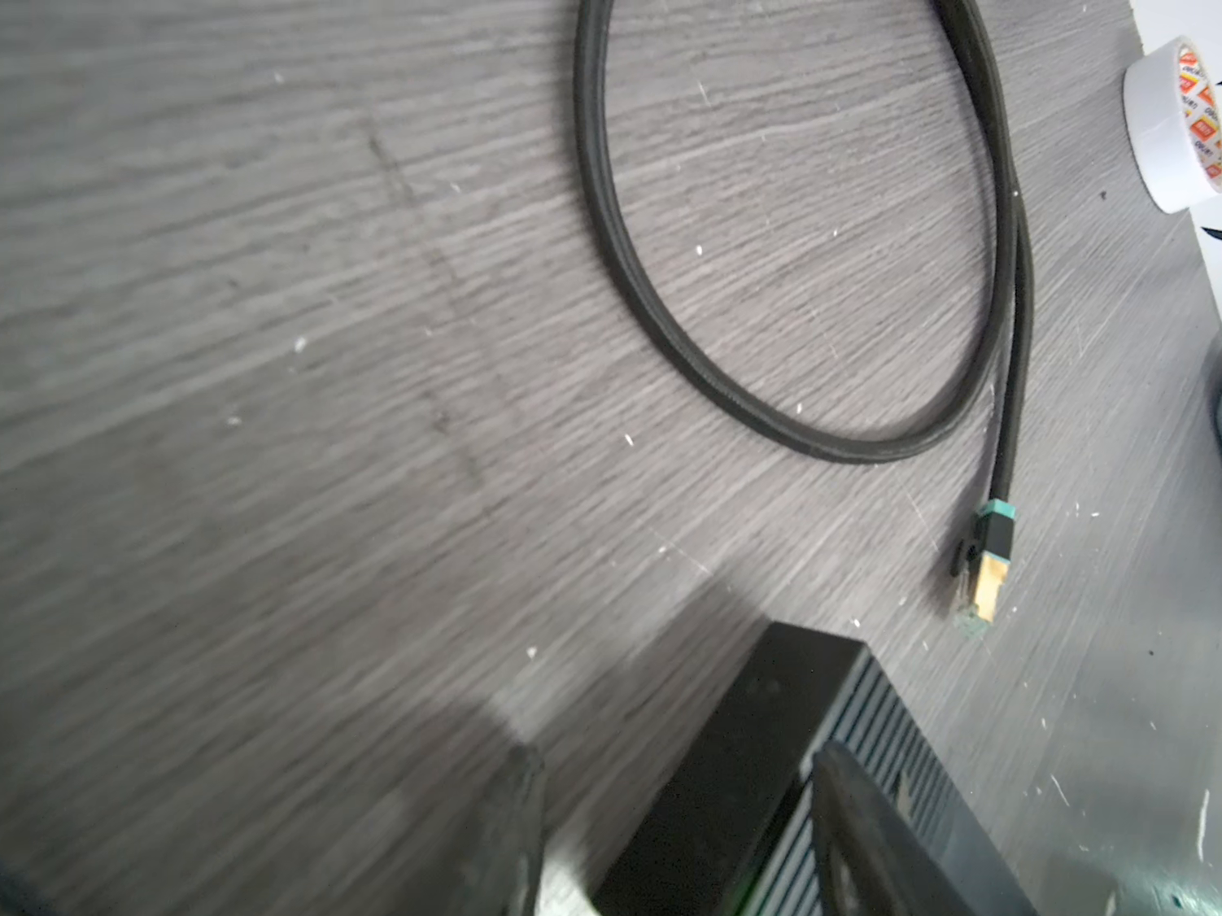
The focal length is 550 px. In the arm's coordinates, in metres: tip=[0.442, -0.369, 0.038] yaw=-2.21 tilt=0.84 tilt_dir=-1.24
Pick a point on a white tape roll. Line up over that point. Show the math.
White tape roll: at (1167, 93)
Spot straight below the gripper: (618, 754)
Error right in the image ~ 0.332 m
Error up in the image ~ 0.288 m
Image right, in the arm's axes = (cos(yaw), sin(yaw)) = (cos(-2.21), sin(-2.21)) = (-0.597, -0.803)
Image up, in the arm's axes = (-sin(yaw), cos(yaw)) = (0.803, -0.597)
Move = error right * image right + error up * image up = 0.332 * (-0.597, -0.803) + 0.288 * (0.803, -0.597) = (0.033, -0.439) m
Goal = tip + move = (0.442, -0.369) + (0.033, -0.439) = (0.475, -0.808) m
Length of the move = sqrt(0.033**2 + (-0.439)**2) = 0.440 m
Already lined up (within 0.02 m)? 0.440 >= 0.02, so no
